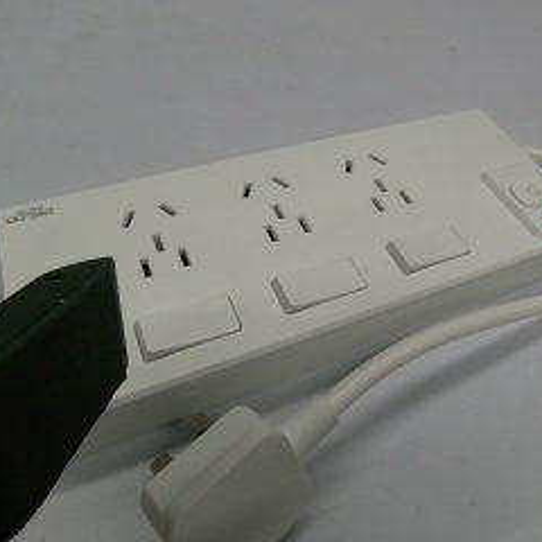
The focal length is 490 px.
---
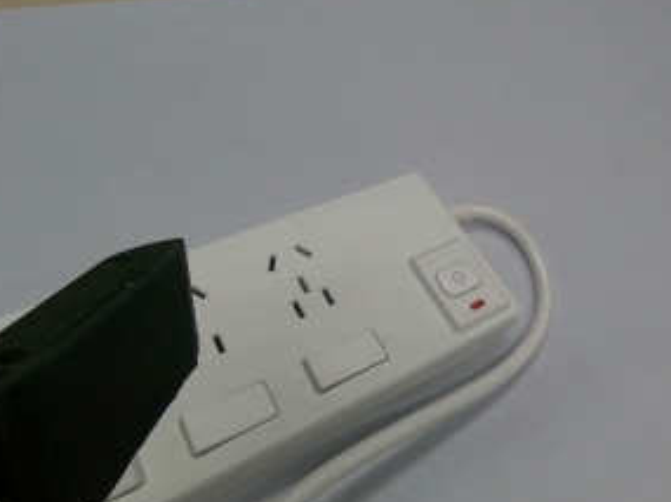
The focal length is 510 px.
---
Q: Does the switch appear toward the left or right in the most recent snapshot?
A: Left
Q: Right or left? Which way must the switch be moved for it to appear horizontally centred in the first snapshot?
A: Right
